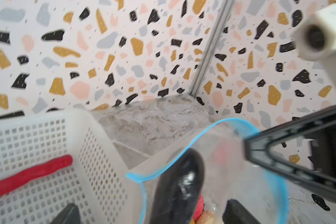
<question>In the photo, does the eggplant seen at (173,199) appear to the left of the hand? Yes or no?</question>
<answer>No.</answer>
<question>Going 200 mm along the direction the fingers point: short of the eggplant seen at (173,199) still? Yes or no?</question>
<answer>No.</answer>
